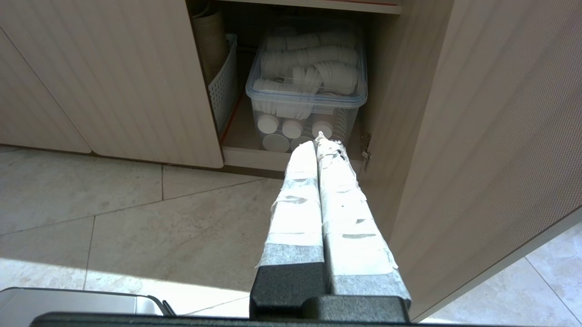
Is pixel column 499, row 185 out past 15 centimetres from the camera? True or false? True
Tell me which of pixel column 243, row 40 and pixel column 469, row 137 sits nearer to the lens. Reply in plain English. Pixel column 469, row 137 is closest.
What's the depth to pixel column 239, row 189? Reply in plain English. About 90.5 centimetres.
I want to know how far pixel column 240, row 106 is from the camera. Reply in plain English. Around 101.6 centimetres.
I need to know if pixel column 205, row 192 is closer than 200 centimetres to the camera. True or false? True
